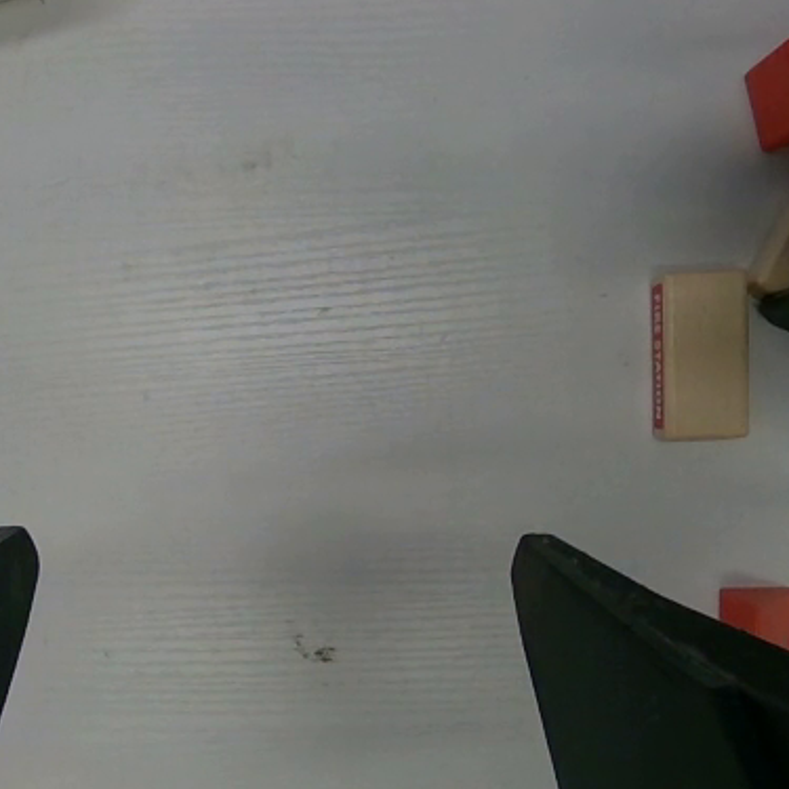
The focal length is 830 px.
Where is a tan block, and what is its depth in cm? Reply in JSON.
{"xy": [701, 306], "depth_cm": 28.9}
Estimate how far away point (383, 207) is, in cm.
30.5
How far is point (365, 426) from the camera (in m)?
0.310
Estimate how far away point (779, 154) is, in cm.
29.6
